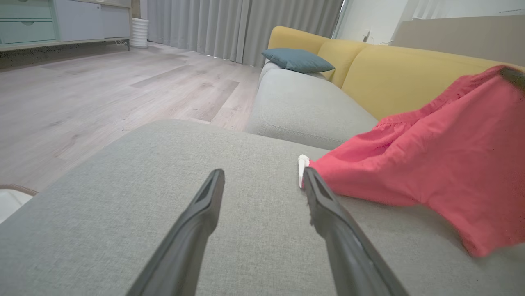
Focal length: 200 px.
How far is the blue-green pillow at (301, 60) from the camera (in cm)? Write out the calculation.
Actual size ≈ 64.3 cm
Edge pixels: (262, 52), (334, 68)
Size in the image = sqrt((334 - 262)^2 + (68 - 52)^2) = 74 px
Distance = focal length * actual size / size in the image = 200 * 64.3 / 74 = 173.8 cm
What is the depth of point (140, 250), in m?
0.190
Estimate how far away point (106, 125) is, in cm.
100.9
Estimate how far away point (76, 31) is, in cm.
169.6
